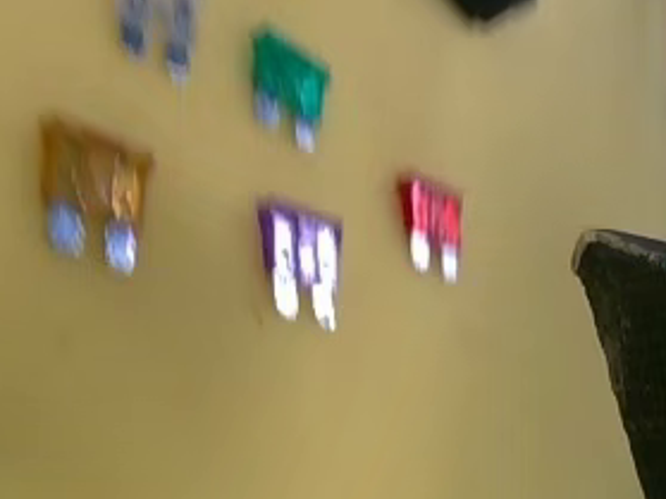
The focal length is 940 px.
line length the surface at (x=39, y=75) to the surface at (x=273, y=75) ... 50 mm
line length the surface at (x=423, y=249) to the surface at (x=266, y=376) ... 55 mm
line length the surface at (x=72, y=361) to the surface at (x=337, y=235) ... 66 mm
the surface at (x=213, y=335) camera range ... 143 mm
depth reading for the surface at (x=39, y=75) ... 134 mm
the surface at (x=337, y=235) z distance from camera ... 174 mm
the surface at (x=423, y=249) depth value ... 192 mm
